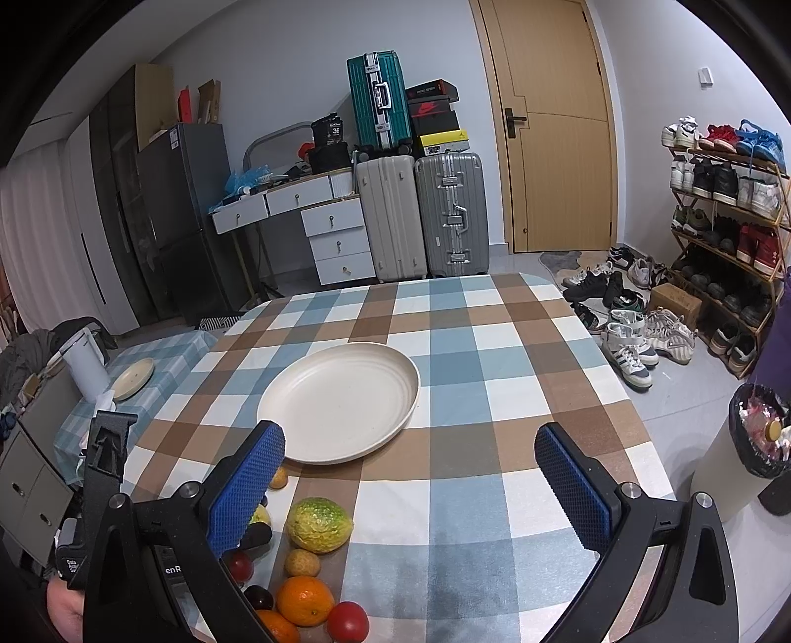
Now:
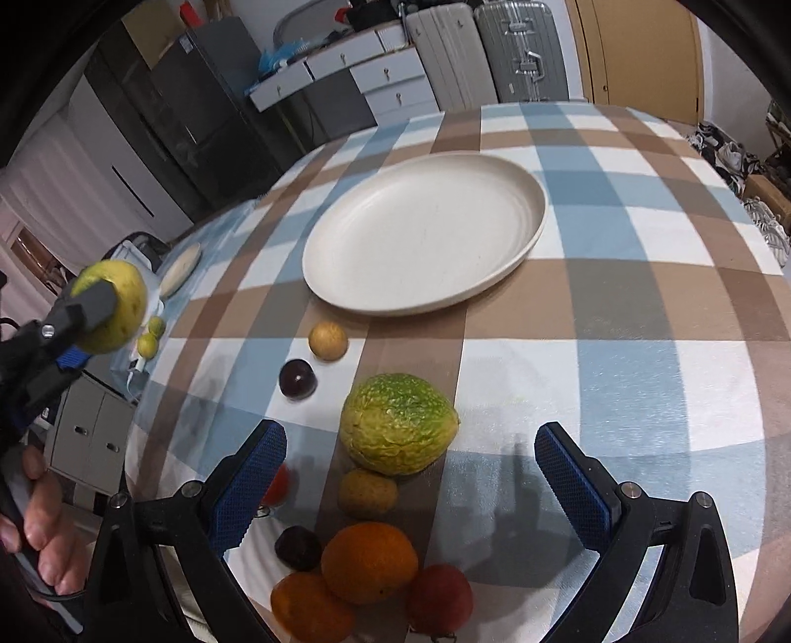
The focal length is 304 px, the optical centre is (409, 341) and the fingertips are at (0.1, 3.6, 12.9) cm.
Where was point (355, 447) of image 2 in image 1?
[296, 534]
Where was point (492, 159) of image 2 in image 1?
[390, 350]
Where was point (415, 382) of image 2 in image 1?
[328, 502]
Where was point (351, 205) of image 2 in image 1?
[290, 377]
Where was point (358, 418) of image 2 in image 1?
[297, 518]
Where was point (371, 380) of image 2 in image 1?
[303, 500]
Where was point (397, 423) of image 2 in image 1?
[318, 521]
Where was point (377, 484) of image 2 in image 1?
[308, 556]
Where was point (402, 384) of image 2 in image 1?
[321, 502]
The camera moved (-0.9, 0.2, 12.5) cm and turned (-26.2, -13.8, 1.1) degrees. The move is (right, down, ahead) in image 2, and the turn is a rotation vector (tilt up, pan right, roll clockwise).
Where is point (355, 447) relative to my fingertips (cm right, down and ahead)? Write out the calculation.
Match in image 1: (296, 534)
Lens distortion: too large to triangulate
Depth by eye ≈ 13.4 cm
Right of the camera ≈ -2.5 cm
Down from the camera ≈ 5.0 cm
Offset = (right, down, depth) - fingertips = (-2.5, 5.0, 13.4) - (0.1, 3.6, 12.9) = (-2.6, 1.4, 0.5) cm
Would the fingertips close on that exact spot? maybe
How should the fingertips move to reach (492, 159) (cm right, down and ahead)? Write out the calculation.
Match in image 1: (390, 350)
Lens distortion: too large to triangulate
Depth by eye ≈ 24.1 cm
Right of the camera ≈ 7.8 cm
Down from the camera ≈ -17.1 cm
Offset = (right, down, depth) - fingertips = (7.8, -17.1, 24.1) - (0.1, 3.6, 12.9) = (7.7, -20.7, 11.2) cm
Would the fingertips close on that exact spot? no
